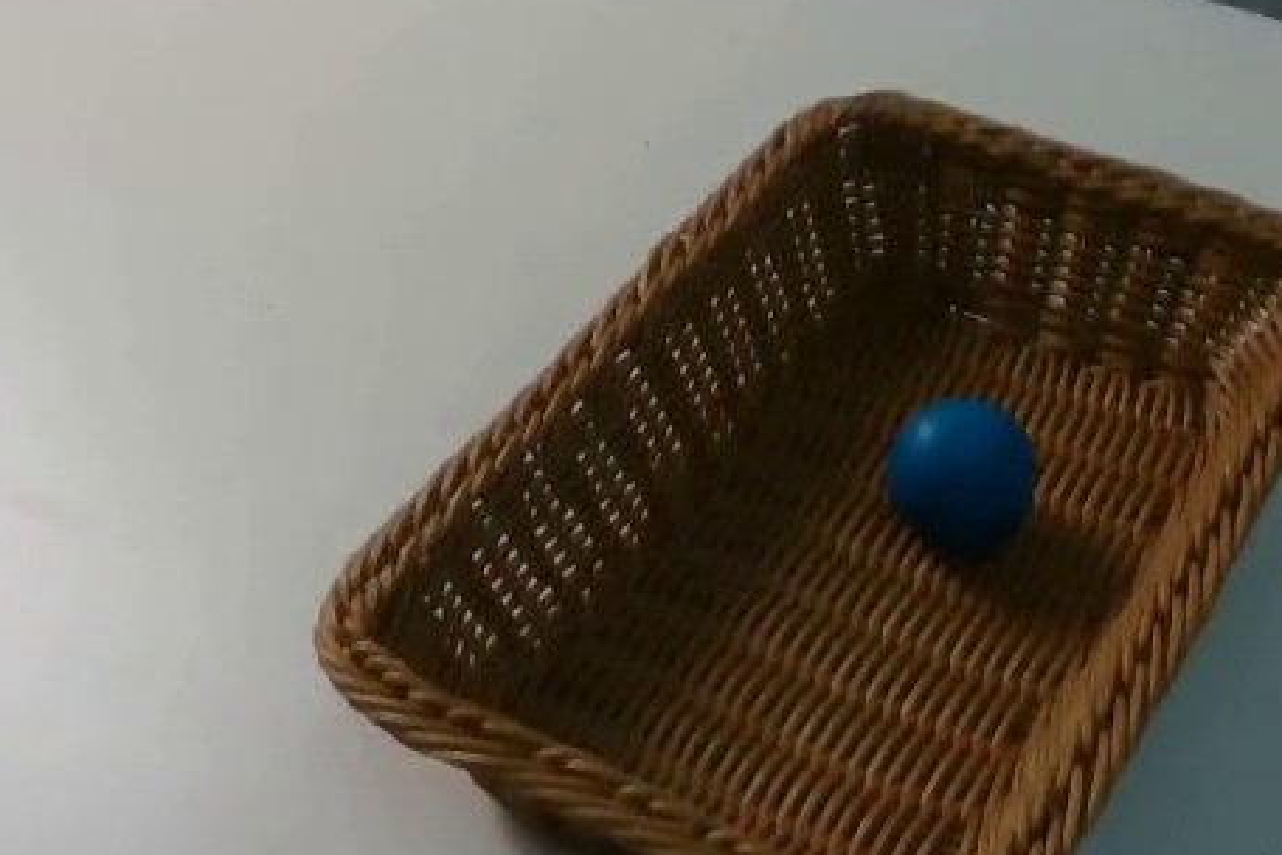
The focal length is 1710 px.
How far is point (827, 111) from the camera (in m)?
0.584
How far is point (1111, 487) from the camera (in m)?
0.555
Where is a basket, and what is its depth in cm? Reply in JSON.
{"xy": [656, 614], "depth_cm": 51.6}
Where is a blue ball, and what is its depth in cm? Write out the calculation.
Location: (962, 459)
Edge pixels: (908, 421), (1018, 530)
Apparent size = √((1018 − 908)² + (530 − 421)²) = 155 px
Physical size ≈ 4.7 cm
Depth = focal length × physical size ÷ apparent size = 1710 × 4.7 ÷ 155 = 51.9 cm
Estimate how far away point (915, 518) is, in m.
0.518
